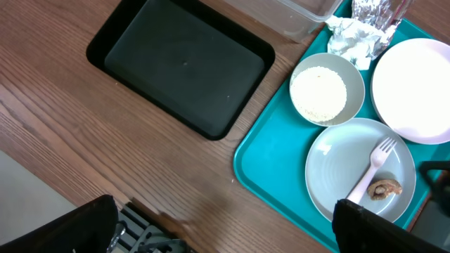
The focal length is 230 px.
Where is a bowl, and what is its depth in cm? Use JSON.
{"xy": [325, 60], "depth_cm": 38.0}
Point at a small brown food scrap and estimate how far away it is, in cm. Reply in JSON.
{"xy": [384, 187], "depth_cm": 37.4}
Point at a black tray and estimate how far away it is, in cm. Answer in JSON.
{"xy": [174, 50], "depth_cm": 41.0}
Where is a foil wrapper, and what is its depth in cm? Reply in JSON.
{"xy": [363, 32], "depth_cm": 37.3}
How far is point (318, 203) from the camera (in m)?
0.379
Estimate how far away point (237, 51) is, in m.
0.410
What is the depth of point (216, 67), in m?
0.407
